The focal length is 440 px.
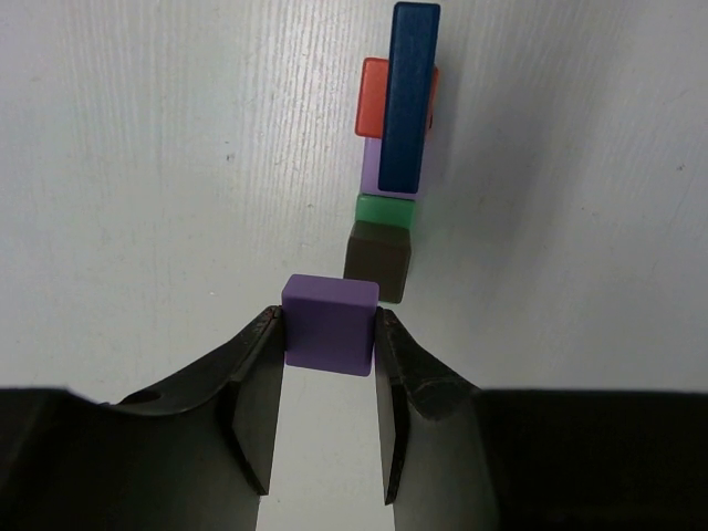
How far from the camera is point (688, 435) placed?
3.2cm

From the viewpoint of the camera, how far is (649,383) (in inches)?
10.85

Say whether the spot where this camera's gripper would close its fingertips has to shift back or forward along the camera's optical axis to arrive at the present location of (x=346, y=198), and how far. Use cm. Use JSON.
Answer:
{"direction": "forward", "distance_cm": 10.0}

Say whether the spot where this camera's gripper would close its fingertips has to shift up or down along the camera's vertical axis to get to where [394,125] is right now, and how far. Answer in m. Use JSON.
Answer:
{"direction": "up", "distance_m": 0.066}

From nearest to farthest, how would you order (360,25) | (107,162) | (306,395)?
(360,25)
(107,162)
(306,395)

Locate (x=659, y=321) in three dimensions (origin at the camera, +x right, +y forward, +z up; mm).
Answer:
(189, 258, -31)

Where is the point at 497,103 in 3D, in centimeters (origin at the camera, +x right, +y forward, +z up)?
(7.8, 22.1, 8.5)

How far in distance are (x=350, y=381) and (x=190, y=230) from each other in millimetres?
145

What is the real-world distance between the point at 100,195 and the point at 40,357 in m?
0.149

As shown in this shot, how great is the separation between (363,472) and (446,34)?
30.0 centimetres

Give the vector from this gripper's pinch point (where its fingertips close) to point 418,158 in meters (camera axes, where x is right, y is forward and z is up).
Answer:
(0.031, 0.002, 0.055)

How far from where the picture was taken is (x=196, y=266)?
27.8cm

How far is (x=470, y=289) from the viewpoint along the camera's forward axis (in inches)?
10.36

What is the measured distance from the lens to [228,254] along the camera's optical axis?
0.892ft

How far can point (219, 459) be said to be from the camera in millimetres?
74

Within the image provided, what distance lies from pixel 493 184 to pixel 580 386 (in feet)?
0.492

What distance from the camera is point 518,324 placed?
0.884 feet

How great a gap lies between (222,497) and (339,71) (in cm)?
20.6

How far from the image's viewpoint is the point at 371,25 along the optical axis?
21.4 centimetres

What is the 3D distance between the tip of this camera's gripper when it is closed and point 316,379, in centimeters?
16.6

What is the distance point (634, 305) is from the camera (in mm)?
256

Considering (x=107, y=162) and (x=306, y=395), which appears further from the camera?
(x=306, y=395)

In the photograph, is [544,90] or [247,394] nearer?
[247,394]

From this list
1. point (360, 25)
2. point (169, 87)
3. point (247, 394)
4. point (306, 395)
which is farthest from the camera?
point (306, 395)

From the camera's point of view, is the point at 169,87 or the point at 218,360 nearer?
the point at 218,360

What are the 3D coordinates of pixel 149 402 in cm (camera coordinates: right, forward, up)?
(-3.2, 7.0, -2.1)

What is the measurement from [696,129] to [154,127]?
287 mm
